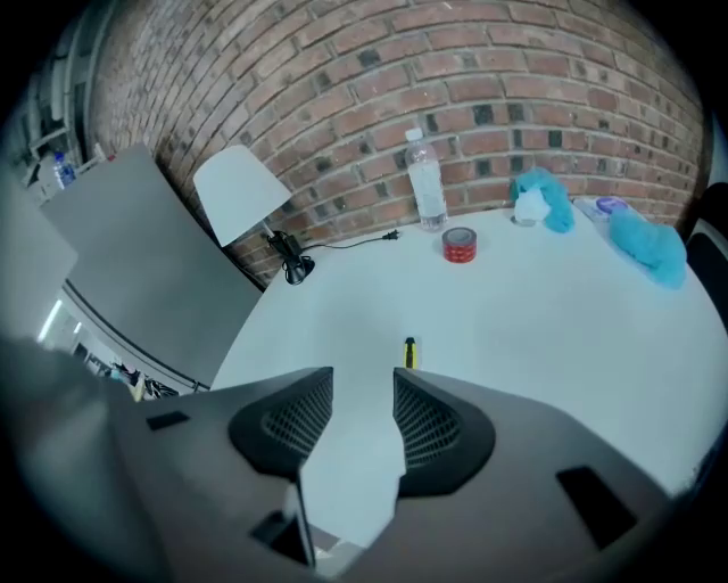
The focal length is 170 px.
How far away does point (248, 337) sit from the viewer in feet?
1.312

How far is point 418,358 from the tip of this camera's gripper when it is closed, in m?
0.149

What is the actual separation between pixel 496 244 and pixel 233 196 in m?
0.531

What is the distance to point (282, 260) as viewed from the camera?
2.224 ft

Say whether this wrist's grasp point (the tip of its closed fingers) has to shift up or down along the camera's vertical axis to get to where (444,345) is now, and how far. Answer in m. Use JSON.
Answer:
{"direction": "down", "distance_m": 0.030}

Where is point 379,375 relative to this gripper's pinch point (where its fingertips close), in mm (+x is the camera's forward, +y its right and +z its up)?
(120, 32, -75)

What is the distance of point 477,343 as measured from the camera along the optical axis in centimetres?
19.5

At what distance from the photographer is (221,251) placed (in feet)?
2.004

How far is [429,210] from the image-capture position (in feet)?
1.123

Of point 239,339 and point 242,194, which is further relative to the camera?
point 239,339

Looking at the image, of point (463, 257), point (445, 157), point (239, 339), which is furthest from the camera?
point (239, 339)

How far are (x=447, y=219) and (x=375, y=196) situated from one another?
0.187m

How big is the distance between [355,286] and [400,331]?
0.150m

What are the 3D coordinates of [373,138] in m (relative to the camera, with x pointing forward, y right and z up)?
(0.309, 0.026, 0.321)

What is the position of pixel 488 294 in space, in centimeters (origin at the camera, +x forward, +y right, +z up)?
(23.1, 19.6, -1.5)

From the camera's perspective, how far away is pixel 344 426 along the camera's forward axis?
0.639 feet

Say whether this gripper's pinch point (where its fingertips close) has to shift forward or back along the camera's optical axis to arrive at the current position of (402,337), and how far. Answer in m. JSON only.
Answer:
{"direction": "forward", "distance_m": 0.143}

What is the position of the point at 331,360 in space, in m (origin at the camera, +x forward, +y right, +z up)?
(0.272, -0.051, -0.127)

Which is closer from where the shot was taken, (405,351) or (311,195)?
(405,351)

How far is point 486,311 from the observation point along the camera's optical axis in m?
0.216

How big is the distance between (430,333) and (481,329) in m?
0.072

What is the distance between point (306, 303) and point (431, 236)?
33.5 cm

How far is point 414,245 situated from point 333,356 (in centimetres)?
29.0

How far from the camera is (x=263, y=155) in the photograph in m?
0.367

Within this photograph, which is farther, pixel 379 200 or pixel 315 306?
pixel 379 200

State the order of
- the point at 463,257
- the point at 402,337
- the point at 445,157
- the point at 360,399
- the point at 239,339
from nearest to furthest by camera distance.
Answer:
1. the point at 360,399
2. the point at 402,337
3. the point at 463,257
4. the point at 445,157
5. the point at 239,339

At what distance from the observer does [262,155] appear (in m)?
0.368
